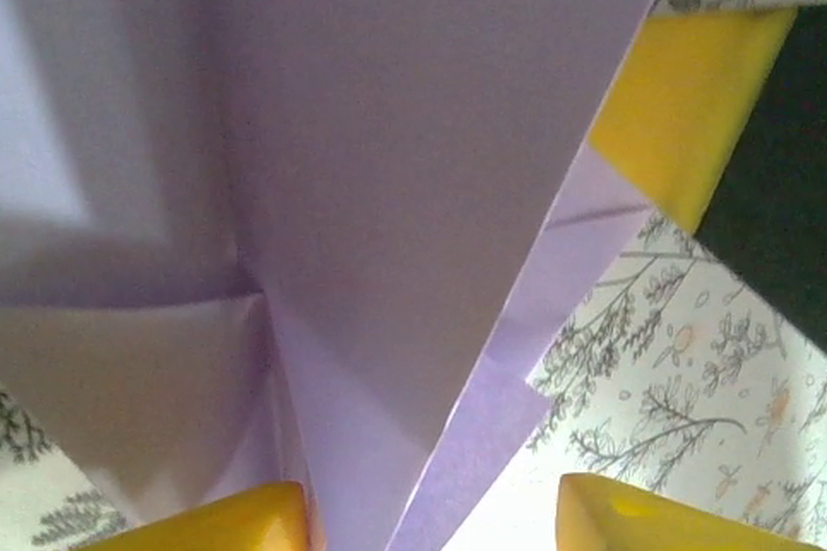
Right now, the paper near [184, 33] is 7.5 centimetres from the gripper tips.
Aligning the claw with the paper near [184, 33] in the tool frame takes 3.5 centimetres left and 6.1 centimetres up.
